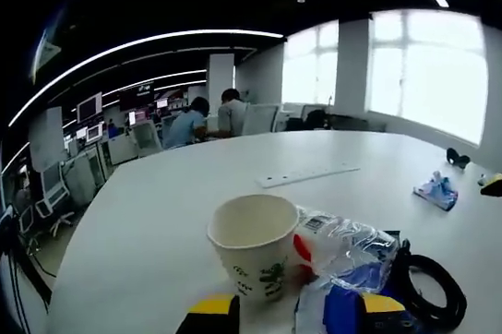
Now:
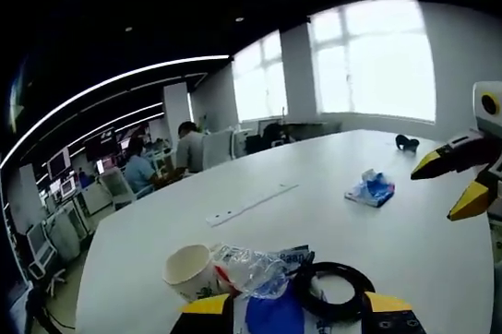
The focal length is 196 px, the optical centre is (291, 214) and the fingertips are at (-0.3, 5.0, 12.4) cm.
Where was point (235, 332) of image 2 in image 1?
out of view
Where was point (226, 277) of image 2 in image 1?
[306, 252]
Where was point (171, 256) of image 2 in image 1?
[222, 206]
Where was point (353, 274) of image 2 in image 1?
[446, 276]
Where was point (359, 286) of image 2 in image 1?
[451, 291]
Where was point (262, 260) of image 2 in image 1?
[367, 238]
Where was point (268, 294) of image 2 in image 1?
[365, 285]
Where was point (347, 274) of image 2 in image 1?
[440, 275]
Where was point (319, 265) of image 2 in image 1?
[416, 258]
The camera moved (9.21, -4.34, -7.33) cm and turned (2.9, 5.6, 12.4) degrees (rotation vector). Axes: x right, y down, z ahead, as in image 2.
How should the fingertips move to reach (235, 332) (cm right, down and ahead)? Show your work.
In image 1: out of view, so can't triangulate
Depth by eye ≈ 20.2 cm
Right of the camera ≈ -6.9 cm
Down from the camera ≈ 14.5 cm
From the fingertips = (right, down, depth) − fingertips = (-6.9, 14.5, 20.2) − (-0.3, 5.0, 12.4) = (-6.6, 9.5, 7.8) cm
Would closing now pinch that exact spot? no
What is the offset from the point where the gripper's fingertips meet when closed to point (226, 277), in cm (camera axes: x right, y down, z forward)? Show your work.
In image 1: (306, 252)
Lens distortion: too large to triangulate
Depth by eye ≈ 24.5 cm
Right of the camera ≈ -8.8 cm
Down from the camera ≈ 8.5 cm
From the fingertips = (right, down, depth) − fingertips = (-8.8, 8.5, 24.5) − (-0.3, 5.0, 12.4) = (-8.5, 3.5, 12.1) cm
Would closing now pinch that exact spot? no
